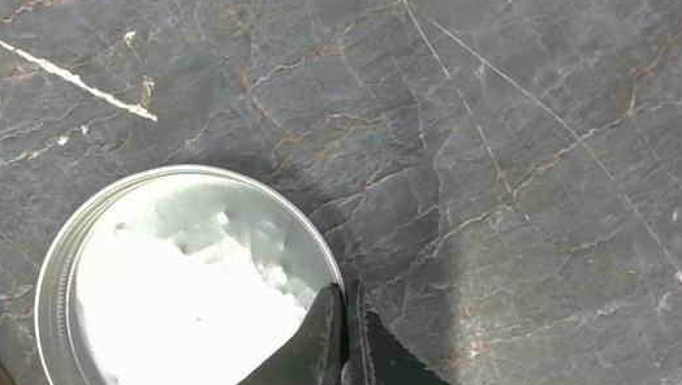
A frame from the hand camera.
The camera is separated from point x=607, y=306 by 14.8 cm.
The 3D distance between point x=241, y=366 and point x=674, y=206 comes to 12.6 cm.
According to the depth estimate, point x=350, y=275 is 15.4 cm from the camera.
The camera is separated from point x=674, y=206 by 14.7 cm.
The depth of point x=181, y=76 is 15.8 cm.
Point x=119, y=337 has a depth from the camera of 16.1 cm.
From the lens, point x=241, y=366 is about 15.7 cm away.
